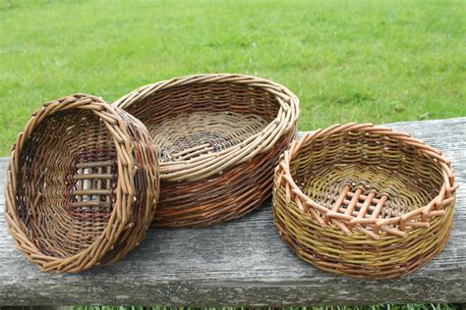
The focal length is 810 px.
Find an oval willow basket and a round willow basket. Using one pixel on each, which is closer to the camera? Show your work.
Oval willow basket: at (214, 143), depth ≈ 125.0 cm
Round willow basket: at (364, 200), depth ≈ 112.0 cm
Depths: 112.0 < 125.0
Answer: round willow basket
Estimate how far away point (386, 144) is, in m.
1.129
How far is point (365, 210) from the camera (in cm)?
109.2
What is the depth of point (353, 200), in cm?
111.1
